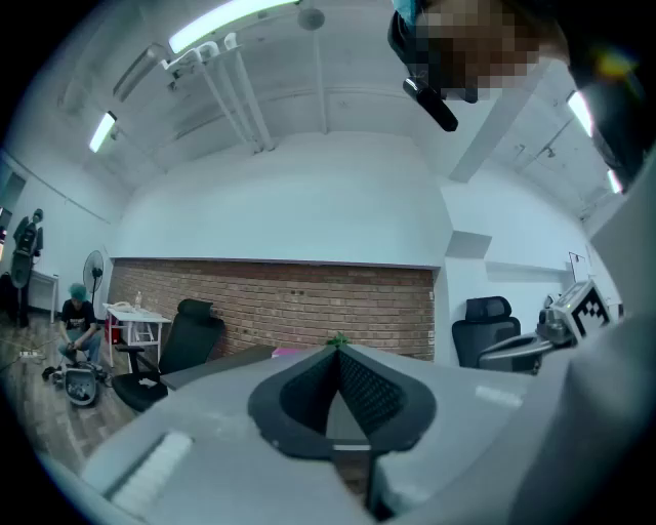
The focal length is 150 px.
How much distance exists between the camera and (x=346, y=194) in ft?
3.908

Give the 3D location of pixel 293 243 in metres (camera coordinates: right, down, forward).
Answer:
(-0.274, -0.156, 1.109)

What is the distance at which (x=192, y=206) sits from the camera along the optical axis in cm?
133.7

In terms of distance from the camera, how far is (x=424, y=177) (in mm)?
1198

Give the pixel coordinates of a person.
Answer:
[76,318]

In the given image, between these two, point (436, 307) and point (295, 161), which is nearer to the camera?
point (436, 307)

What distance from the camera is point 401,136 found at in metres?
1.404

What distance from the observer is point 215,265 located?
1.256m

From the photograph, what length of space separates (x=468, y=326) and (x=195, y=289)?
2223mm

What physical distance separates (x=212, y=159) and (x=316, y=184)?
169.1 cm

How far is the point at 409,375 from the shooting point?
0.060m

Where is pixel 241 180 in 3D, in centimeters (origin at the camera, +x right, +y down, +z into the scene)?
(-92.4, -86.5, 134.8)

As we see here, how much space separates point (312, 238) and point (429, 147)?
1443 millimetres

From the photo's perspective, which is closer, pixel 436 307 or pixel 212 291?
pixel 436 307

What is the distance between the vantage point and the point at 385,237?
1.071 meters

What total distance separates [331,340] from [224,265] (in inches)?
44.67

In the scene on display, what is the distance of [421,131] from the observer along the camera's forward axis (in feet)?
3.915

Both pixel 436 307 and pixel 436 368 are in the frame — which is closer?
pixel 436 368
